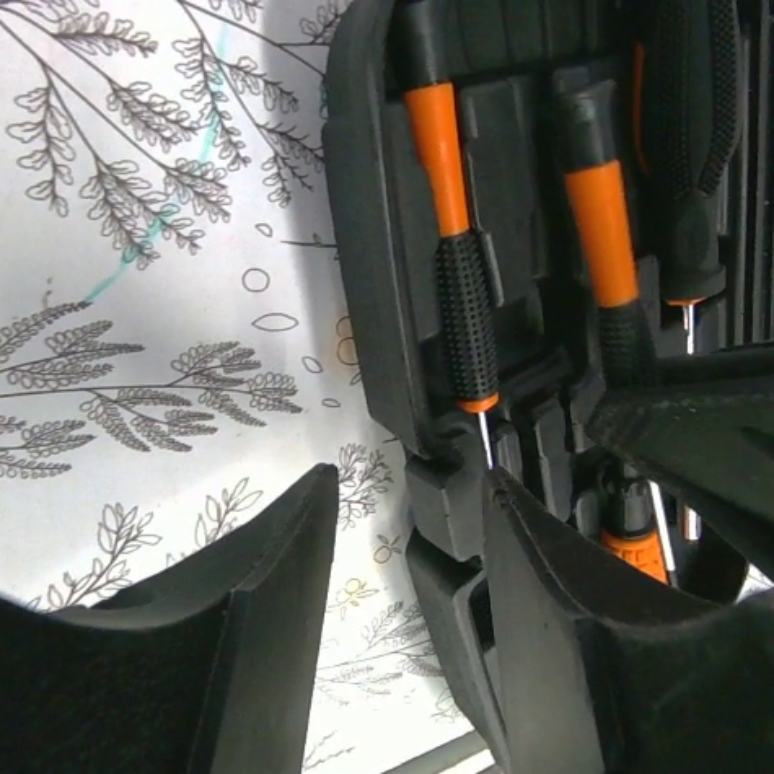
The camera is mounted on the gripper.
For the fingertips to be even with the black-ribbed screwdriver at pixel [416, 33], the arm must advance 5.8 centimeters.
With respect to the gripper tips, the lateral displacement of the black-ribbed screwdriver at pixel [416, 33] is 0.3 centimeters to the right.
